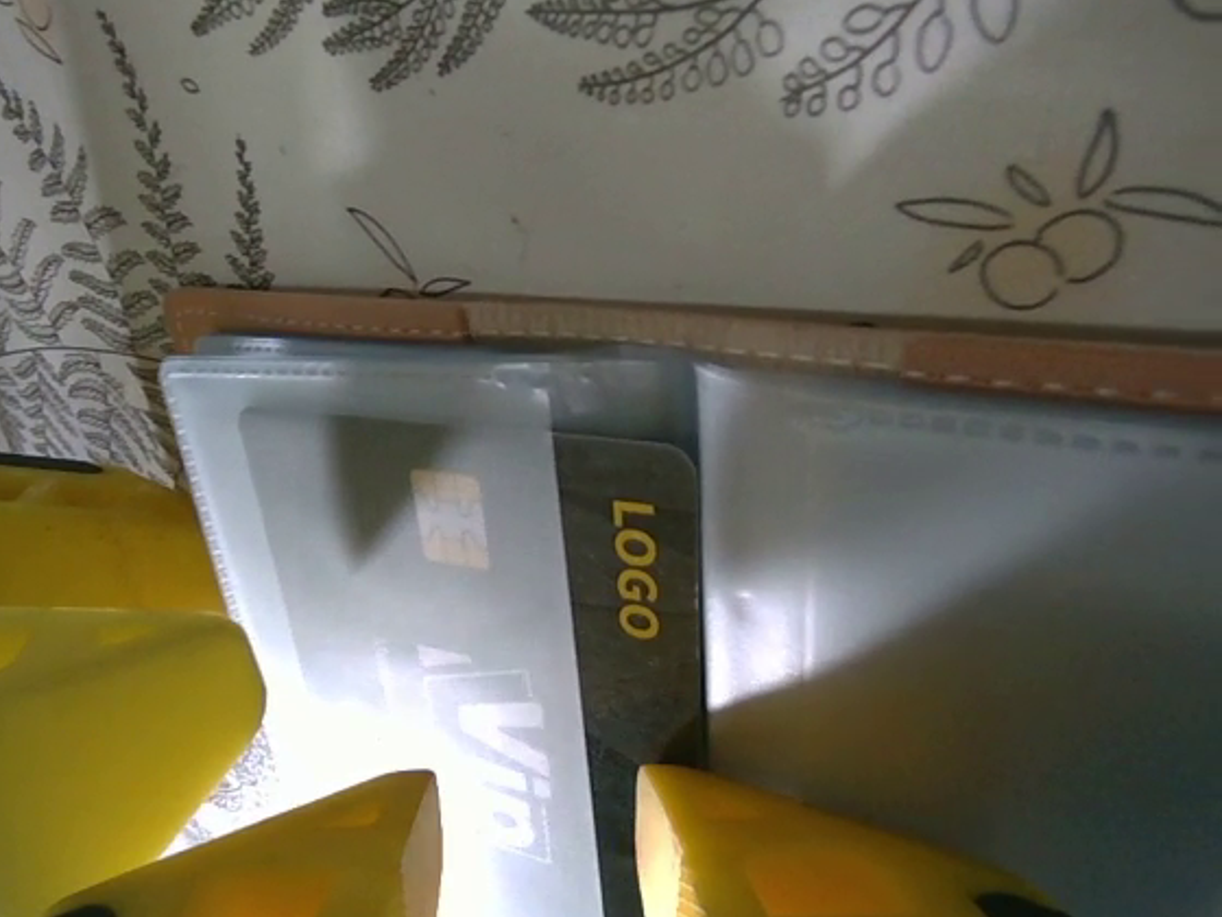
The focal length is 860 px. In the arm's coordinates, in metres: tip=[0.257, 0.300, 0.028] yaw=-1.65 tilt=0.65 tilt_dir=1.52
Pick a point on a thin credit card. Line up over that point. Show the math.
Thin credit card: at (627, 494)
Going straight down, the gripper lands at: (565, 782)
Gap right in the picture ≈ 0.007 m
Gap up in the picture ≈ 0.038 m
Picture right, in the arm's axes = (cos(yaw), sin(yaw)) = (cos(-1.65), sin(-1.65)) = (-0.079, -0.997)
Picture up, in the arm's axes = (-sin(yaw), cos(yaw)) = (0.997, -0.079)
Move = gap right × picture right + gap up × picture up = 0.007 × (-0.079, -0.997) + 0.038 × (0.997, -0.079) = (0.037, -0.010) m
Goal = tip + move = (0.257, 0.300) + (0.037, -0.010) = (0.294, 0.290) m
Distance to move = √(0.037² + (-0.010)²) = 0.038 m
Lined up before moving (within 0.02 m)? 0.038 ≥ 0.02, so no
